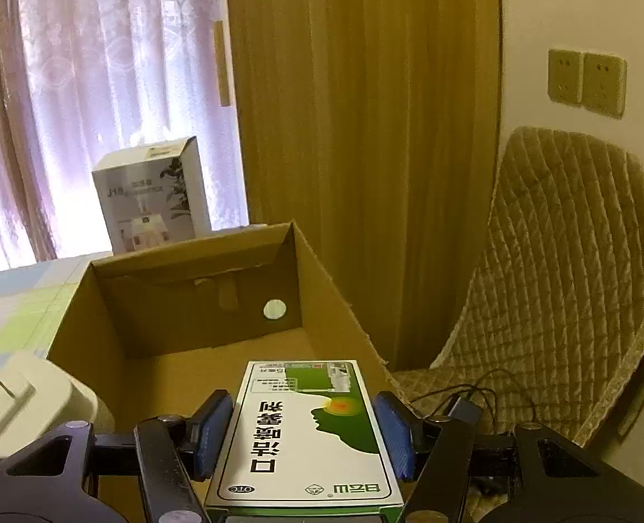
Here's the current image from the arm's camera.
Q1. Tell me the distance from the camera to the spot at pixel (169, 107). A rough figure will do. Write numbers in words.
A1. one hundred thirty-five centimetres

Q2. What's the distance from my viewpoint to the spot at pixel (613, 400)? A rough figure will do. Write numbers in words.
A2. forty-four centimetres

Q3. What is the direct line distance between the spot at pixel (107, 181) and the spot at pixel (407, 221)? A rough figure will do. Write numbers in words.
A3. fifty-six centimetres

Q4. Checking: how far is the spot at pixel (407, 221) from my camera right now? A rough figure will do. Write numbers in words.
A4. eighty-three centimetres

